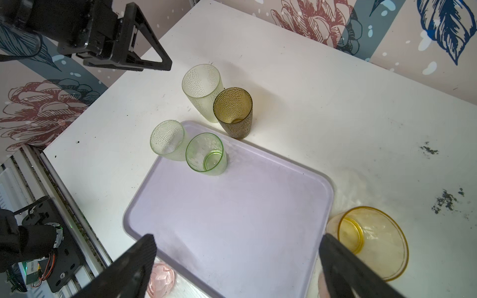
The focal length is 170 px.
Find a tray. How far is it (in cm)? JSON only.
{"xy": [236, 227], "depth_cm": 33.3}
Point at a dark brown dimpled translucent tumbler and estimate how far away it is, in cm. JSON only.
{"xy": [232, 103], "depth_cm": 36.9}
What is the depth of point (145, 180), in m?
0.39
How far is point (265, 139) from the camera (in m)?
0.39
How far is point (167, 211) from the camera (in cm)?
36.3
